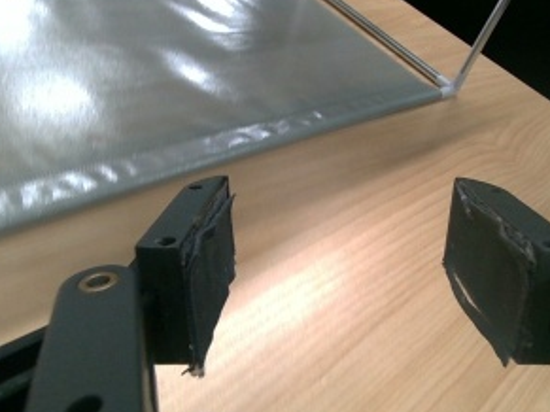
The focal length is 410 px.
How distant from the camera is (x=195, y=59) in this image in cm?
36.4

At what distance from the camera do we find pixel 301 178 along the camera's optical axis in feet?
0.97

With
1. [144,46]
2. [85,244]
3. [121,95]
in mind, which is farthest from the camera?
[144,46]

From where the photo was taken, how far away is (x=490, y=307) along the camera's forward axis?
3.37 inches

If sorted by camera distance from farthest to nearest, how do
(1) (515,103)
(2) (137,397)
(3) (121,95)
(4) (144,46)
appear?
(1) (515,103), (4) (144,46), (3) (121,95), (2) (137,397)

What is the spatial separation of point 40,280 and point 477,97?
45.4 cm

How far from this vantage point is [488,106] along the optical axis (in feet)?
1.46

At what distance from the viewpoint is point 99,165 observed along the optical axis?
261 millimetres

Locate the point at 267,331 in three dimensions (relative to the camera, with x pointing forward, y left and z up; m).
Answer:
(0.213, 0.003, -0.065)

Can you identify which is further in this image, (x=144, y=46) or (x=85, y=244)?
(x=144, y=46)

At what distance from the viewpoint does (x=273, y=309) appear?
222mm

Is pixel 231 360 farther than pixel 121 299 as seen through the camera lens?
Yes

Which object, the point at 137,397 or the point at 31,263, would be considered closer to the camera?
the point at 137,397

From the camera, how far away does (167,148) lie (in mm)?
284

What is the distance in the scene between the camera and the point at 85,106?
0.963 feet

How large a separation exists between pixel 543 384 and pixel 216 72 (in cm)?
33.0

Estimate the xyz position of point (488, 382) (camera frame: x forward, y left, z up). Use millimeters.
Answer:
(217, -120, -100)

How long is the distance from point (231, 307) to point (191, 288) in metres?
0.14

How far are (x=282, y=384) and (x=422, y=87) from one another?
34.9cm

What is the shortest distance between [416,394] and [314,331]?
2.44 inches

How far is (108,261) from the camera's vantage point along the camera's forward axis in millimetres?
221

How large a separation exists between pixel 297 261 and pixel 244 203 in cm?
5.3

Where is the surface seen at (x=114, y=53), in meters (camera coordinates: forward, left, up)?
(0.343, 0.127, 0.121)
